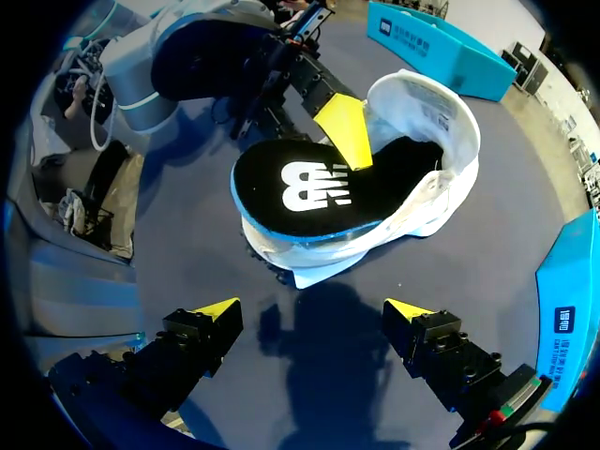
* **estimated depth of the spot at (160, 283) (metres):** 0.207
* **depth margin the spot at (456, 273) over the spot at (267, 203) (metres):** 0.114
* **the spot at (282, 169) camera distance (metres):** 0.084
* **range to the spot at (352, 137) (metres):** 0.090
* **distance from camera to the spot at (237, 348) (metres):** 0.183
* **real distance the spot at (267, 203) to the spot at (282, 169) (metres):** 0.019
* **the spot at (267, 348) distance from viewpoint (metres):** 0.182
